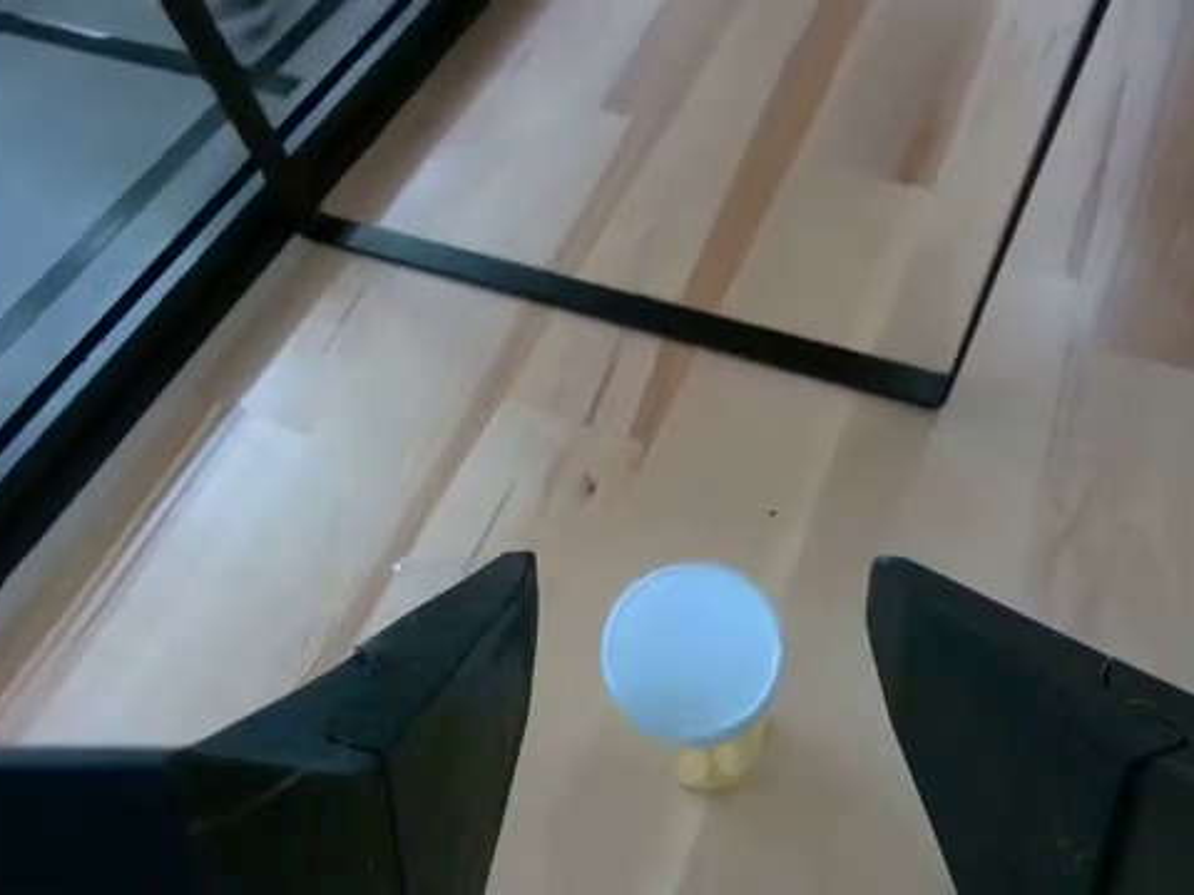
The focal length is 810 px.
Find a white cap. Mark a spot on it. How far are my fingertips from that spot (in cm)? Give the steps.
Where the fingertips would meet: pixel (719, 595), depth ≈ 11.0 cm
White cap: pixel (690, 667), depth ≈ 11.5 cm
Forward = object depth − fingertip depth = 11.5 − 11.0 = 0.5 cm
Right of the fingertips ≈ -0.4 cm
Down from the fingertips ≈ 1.1 cm
Total distance = √(forward² + right² + down²) = √(0.5² + (-0.4)² + 1.1²) = 1.3 cm
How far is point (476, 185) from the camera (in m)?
0.261
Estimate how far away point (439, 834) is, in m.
0.068
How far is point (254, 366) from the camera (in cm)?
23.1
